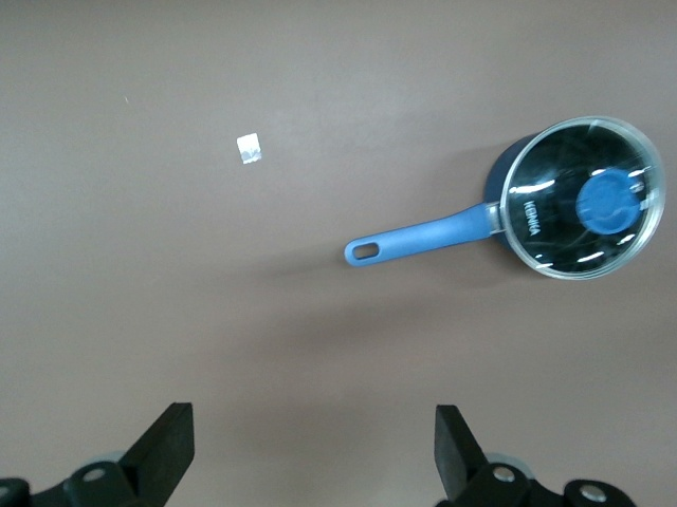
Query: What's the camera's distance to the point at <316, 276>? A rough figure will do.
Result: 53 cm
Query: What depth does the camera see the point at <237, 109> at? A rough figure will do.
Result: 50 cm
Query: How far does the camera sit from the point at <200, 127>? A rough figure will do.
Result: 50 cm
Query: What distance is there between the point at <237, 109> and the point at <316, 276>? A rough figure will do.
Result: 23 cm
Query: From the point at <326, 100>, how far is the point at <269, 319>? A rough figure will do.
Result: 29 cm
